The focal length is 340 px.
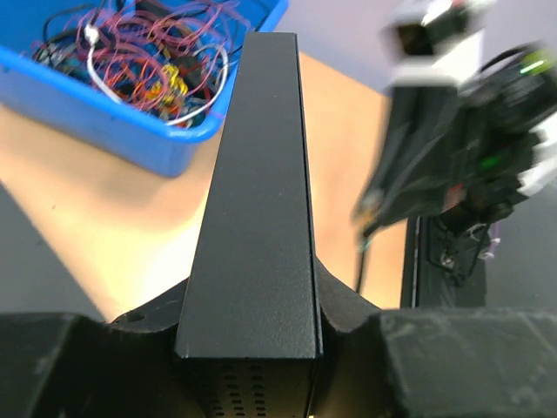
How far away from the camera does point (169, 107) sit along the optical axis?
1.461 feet

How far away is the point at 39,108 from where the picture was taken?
394 mm

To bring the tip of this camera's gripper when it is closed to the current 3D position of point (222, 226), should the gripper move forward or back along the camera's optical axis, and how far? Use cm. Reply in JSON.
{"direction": "back", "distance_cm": 6.4}

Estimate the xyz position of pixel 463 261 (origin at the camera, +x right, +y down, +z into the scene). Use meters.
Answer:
(0.306, 0.080, 0.566)

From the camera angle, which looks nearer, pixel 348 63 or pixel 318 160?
pixel 318 160

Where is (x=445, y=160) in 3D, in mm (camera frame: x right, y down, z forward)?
(128, -42, 264)

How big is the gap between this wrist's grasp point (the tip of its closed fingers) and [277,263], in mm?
73

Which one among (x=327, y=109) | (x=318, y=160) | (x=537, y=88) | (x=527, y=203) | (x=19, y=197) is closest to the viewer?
(x=537, y=88)

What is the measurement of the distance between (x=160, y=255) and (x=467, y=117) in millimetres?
347

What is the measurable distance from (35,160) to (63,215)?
8.5cm

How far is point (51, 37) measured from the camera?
1.548 feet

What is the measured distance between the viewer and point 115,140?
15.87 inches

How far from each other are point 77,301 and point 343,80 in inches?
24.93

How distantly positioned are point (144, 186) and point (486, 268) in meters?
0.569

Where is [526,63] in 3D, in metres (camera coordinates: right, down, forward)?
(0.201, -0.123, 0.276)

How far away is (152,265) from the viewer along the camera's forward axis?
398mm

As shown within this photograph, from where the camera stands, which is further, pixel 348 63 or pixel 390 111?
pixel 348 63

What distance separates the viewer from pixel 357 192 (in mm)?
571

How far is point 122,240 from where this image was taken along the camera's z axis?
0.400m

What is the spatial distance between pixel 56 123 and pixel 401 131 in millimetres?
403

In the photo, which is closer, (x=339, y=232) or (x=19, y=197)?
(x=19, y=197)

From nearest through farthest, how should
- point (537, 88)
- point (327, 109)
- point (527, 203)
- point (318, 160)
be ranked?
point (537, 88) < point (318, 160) < point (327, 109) < point (527, 203)

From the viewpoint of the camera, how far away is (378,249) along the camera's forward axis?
20.63 inches

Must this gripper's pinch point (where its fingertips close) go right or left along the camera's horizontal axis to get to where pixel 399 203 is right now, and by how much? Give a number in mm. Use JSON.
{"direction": "right", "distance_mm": 92}

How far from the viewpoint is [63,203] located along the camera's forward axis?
0.397 metres

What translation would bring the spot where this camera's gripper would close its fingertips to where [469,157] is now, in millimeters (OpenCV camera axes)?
(162, -63, 130)
